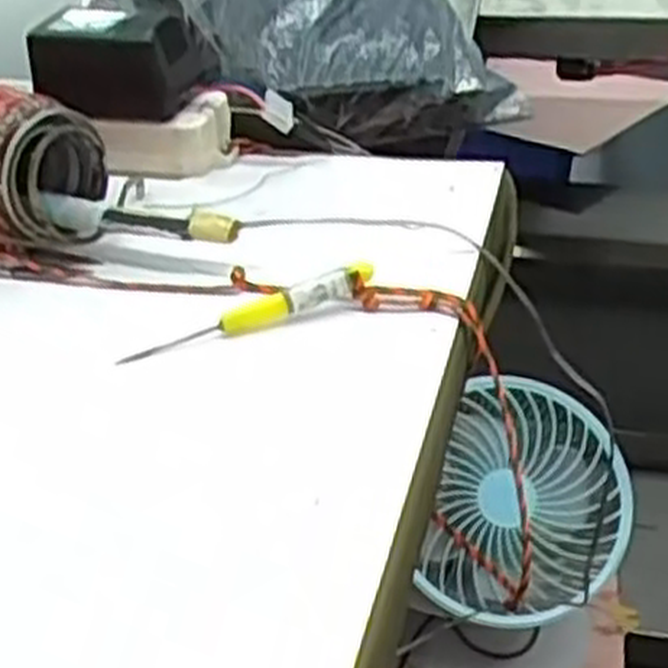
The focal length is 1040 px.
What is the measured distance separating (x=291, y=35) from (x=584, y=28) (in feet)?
0.875

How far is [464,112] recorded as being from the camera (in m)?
0.668

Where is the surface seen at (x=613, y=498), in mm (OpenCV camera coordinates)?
(207, 121, 765)

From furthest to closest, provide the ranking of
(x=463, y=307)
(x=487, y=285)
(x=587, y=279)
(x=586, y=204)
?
(x=586, y=204) → (x=587, y=279) → (x=487, y=285) → (x=463, y=307)

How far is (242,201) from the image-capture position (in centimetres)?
52.5

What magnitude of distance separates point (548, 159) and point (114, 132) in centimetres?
115.9

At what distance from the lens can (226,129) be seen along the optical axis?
1.862 feet

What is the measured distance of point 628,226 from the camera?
1490 mm

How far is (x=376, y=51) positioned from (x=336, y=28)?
30 mm

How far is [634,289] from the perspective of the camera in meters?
1.420

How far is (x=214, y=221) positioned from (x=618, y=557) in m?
0.448

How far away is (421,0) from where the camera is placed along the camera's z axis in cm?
67.6

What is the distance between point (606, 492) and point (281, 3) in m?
0.414

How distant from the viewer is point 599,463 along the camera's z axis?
770 millimetres

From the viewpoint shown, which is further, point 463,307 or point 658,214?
point 658,214

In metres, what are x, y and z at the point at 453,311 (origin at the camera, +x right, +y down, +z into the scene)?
(0.049, -0.009, 0.433)

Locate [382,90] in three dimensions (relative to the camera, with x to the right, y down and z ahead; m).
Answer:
(0.029, -0.143, 0.633)

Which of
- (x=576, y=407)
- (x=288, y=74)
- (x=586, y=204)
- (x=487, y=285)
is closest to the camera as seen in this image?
(x=487, y=285)

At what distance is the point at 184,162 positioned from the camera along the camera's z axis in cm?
54.2

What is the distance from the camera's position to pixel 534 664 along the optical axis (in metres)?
0.826

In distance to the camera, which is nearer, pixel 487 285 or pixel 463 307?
pixel 463 307

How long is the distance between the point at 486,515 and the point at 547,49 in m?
0.354

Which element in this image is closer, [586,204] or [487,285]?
[487,285]
